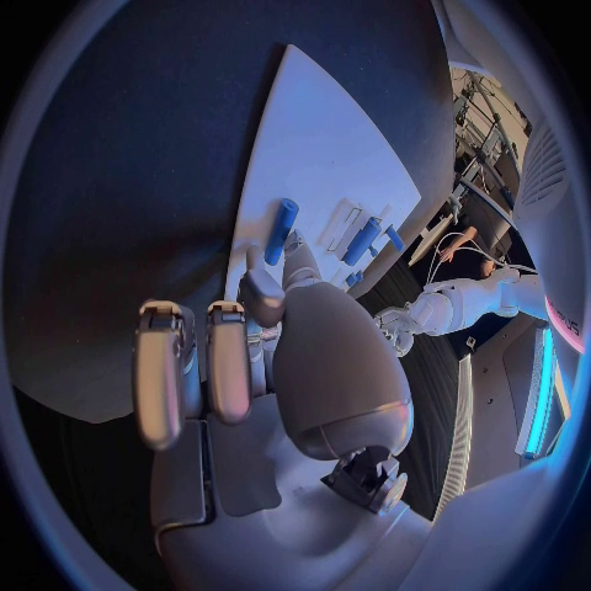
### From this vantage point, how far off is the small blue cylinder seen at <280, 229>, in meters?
0.126 meters

